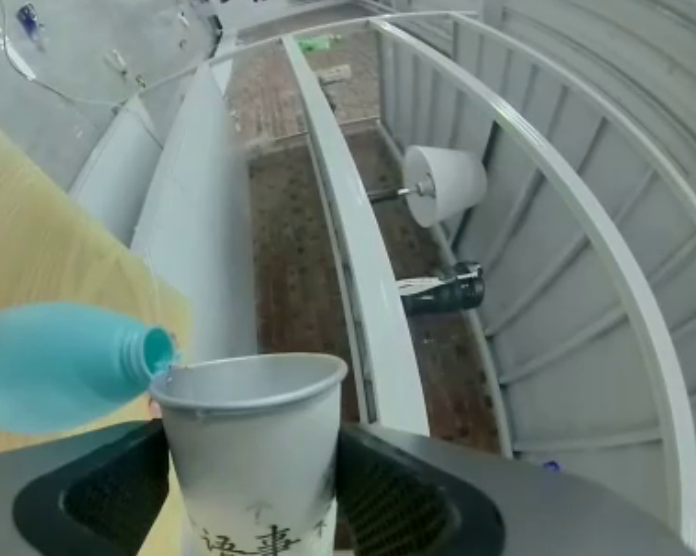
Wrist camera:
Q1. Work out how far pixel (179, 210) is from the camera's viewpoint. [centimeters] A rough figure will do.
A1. 58cm.

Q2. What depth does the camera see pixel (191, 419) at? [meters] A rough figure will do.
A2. 0.06m.

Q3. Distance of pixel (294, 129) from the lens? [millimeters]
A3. 1689mm.

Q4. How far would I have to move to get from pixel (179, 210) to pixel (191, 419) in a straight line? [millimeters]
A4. 671mm.

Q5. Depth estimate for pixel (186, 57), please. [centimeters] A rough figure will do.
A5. 201cm.

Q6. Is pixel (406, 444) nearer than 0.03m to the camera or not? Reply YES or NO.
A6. NO.

